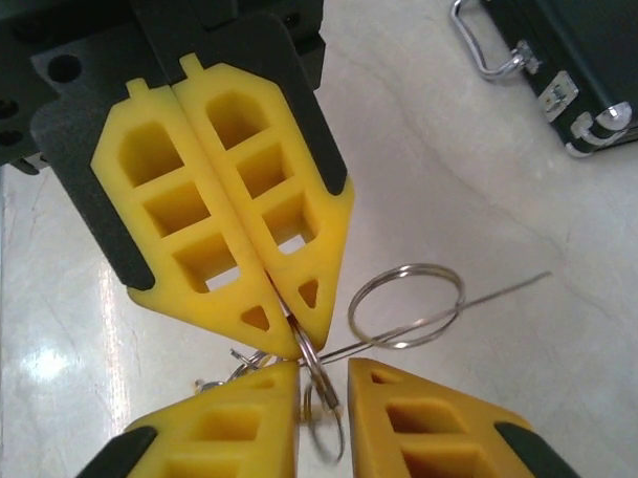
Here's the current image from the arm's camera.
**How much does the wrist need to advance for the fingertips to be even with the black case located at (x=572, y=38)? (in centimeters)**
30.7 cm

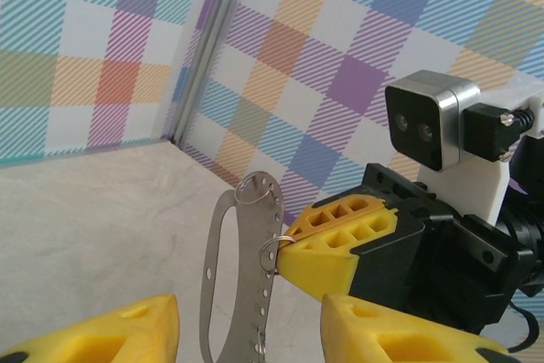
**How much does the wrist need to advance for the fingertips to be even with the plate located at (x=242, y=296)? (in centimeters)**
8.1 cm

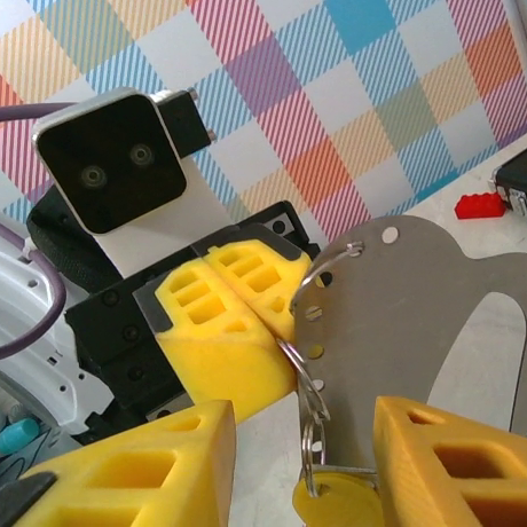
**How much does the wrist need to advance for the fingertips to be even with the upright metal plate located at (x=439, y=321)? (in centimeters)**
2.3 cm

